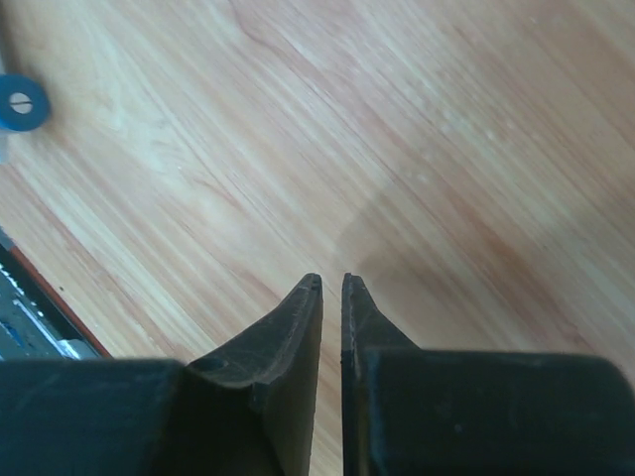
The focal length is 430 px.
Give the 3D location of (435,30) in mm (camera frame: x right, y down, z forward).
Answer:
(33, -58, 116)

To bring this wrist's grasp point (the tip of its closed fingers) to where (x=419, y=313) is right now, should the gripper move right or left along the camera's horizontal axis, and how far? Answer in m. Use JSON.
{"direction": "right", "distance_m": 0.034}

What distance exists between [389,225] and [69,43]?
17.1cm

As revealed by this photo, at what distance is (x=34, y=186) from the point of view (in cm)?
26.8

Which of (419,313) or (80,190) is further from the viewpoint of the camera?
(80,190)

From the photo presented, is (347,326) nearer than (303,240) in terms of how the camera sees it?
Yes

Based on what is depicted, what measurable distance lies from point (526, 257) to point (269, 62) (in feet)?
0.351

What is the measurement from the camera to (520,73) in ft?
0.358

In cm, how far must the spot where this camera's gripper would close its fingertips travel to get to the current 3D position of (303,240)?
2.9

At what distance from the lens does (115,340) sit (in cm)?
29.1

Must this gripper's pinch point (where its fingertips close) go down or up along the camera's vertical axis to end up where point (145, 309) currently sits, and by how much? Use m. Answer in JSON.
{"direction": "down", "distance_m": 0.025}

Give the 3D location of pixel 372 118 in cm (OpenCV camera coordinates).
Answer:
(1.8, -3.9, 13.6)

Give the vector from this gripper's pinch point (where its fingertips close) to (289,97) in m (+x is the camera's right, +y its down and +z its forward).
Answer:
(-0.013, -0.066, 0.000)

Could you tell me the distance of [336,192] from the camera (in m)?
0.154

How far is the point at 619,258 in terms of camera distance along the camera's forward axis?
11.3 centimetres

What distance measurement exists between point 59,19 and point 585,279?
9.38 inches

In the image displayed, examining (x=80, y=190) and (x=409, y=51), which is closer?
(x=409, y=51)

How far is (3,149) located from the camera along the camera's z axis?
9.10 inches

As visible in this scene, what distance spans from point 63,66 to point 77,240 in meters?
0.104

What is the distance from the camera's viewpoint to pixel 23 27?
0.213 m

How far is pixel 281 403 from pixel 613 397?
1.97 inches

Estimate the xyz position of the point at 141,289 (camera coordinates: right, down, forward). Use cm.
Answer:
(-10.0, 2.9, 24.9)

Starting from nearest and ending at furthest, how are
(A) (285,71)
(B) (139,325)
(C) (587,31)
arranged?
(C) (587,31) < (A) (285,71) < (B) (139,325)

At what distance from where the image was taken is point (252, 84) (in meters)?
0.156

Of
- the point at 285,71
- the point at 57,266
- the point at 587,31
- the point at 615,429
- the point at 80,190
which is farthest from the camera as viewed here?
the point at 57,266

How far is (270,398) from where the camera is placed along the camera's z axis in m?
0.060

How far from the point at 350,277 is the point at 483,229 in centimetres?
4.6
